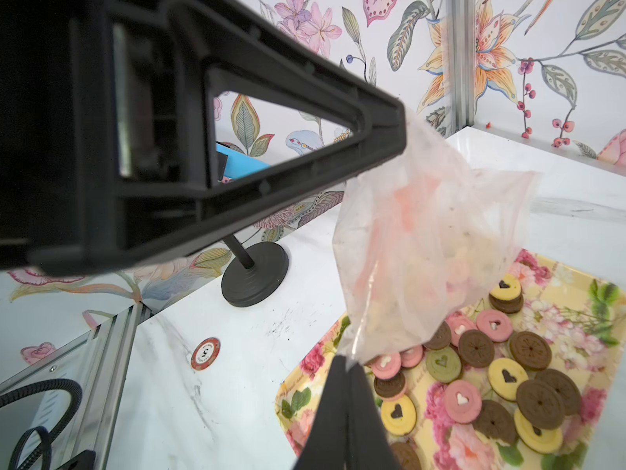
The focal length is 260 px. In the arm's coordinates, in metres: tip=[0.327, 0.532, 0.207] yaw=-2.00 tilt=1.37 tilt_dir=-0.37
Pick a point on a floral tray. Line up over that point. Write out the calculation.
Floral tray: pixel (612, 310)
Spot straight below the gripper: below the image
Error right in the image ≈ 0.201 m
Error up in the image ≈ 0.101 m
Image right, in the arm's axes = (cos(yaw), sin(yaw)) = (cos(-2.00), sin(-2.00)) = (-0.416, -0.909)
Image up, in the arm's axes = (-sin(yaw), cos(yaw)) = (0.909, -0.416)
Move = error right × image right + error up × image up = 0.201 × (-0.416, -0.909) + 0.101 × (0.909, -0.416) = (0.008, -0.225) m
Goal = tip + move = (0.327, 0.532) + (0.008, -0.225) = (0.335, 0.307) m
Distance to move = √(0.008² + (-0.225)²) = 0.225 m
Already lined up (within 0.02 m)? 0.225 ≥ 0.02, so no
